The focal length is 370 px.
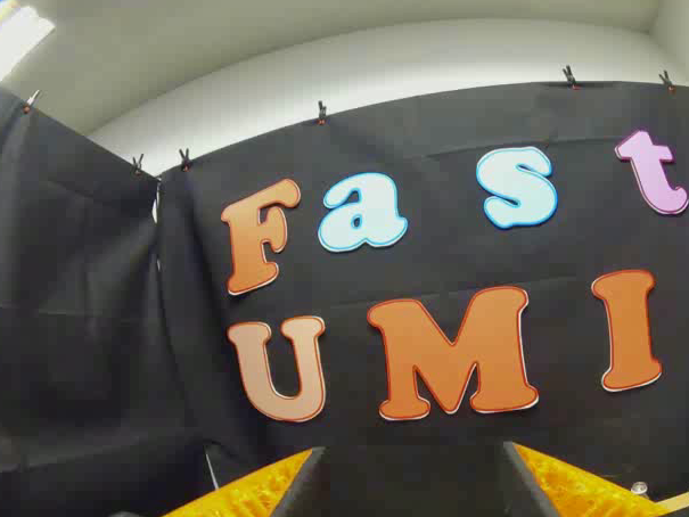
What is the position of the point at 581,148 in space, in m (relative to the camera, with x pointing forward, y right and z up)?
(0.731, 0.569, 0.333)

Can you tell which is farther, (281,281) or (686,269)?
(281,281)

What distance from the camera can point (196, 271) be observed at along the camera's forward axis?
3.470 feet

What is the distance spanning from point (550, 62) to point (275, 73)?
1.230 metres

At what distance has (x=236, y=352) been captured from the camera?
962 mm

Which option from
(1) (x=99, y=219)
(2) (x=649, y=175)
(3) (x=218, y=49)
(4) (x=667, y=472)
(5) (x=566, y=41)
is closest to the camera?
(4) (x=667, y=472)

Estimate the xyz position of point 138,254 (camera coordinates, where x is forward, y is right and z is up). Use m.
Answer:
(1.017, -0.651, 0.032)

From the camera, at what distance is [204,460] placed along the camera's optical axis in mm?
906

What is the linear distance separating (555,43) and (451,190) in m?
1.218

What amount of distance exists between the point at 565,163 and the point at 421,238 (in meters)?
0.417

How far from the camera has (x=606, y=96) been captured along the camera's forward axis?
2.467 ft

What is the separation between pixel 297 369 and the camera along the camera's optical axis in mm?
842

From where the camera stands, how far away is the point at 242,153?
1.146 metres

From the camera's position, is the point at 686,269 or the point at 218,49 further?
the point at 218,49

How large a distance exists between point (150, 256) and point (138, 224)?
127mm

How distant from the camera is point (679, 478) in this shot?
0.377 meters

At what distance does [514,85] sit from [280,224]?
0.807 meters

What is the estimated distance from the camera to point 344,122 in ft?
3.382

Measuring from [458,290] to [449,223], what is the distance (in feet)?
0.584

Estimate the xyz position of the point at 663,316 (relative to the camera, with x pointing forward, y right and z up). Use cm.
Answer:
(54.4, 66.9, -12.0)

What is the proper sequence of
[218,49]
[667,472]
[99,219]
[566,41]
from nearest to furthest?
[667,472] < [99,219] < [566,41] < [218,49]

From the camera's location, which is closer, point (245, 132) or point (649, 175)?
point (649, 175)

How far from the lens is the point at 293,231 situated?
95.5cm
